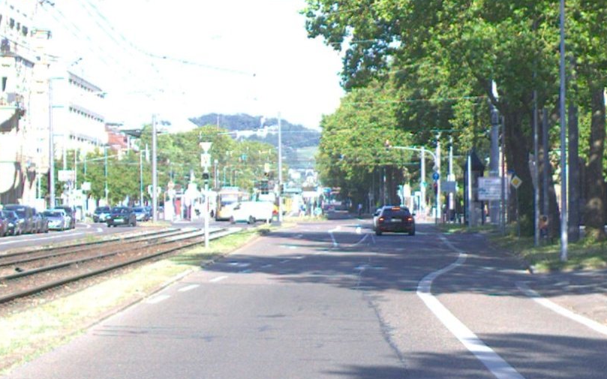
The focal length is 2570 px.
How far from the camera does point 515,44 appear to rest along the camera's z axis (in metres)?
69.1

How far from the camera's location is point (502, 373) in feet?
77.5

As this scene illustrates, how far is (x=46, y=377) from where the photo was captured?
2170cm

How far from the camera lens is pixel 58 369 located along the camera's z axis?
74.3 feet

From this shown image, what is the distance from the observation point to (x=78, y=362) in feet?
78.7

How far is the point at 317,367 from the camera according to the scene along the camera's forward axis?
939 inches

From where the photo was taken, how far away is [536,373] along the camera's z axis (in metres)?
23.6

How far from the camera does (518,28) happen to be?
228ft
